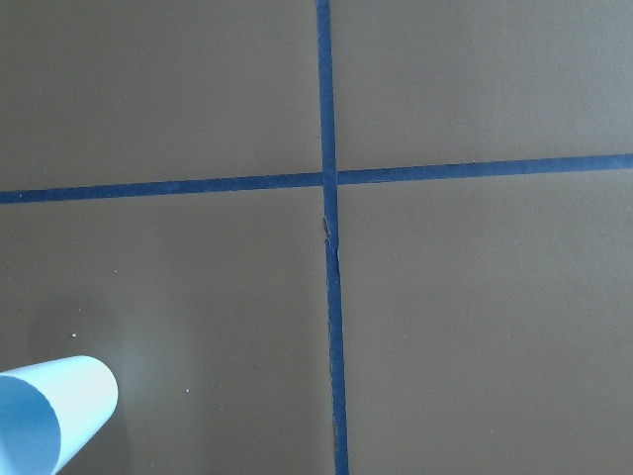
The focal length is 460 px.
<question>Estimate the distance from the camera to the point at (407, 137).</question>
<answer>333 millimeters</answer>
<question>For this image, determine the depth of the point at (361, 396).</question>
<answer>339 millimeters</answer>
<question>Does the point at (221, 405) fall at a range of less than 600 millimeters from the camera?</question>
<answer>Yes</answer>
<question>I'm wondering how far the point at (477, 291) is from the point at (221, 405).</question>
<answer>210 millimeters</answer>
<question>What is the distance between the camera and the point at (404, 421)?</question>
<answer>337 millimeters</answer>
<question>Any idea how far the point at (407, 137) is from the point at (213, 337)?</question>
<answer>210 millimeters</answer>
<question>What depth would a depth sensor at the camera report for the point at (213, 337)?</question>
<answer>349 millimeters</answer>
